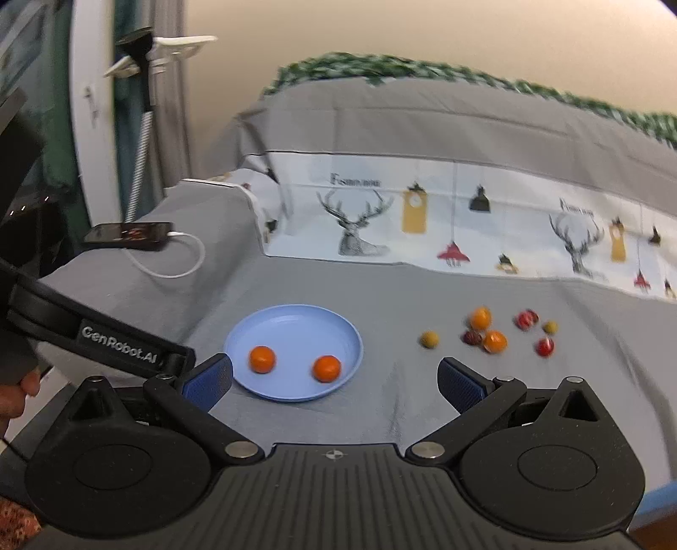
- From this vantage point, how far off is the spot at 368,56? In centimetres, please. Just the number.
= 75.1
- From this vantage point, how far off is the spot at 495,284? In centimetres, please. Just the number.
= 62.7
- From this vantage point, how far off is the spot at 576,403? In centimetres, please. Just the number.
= 6.9
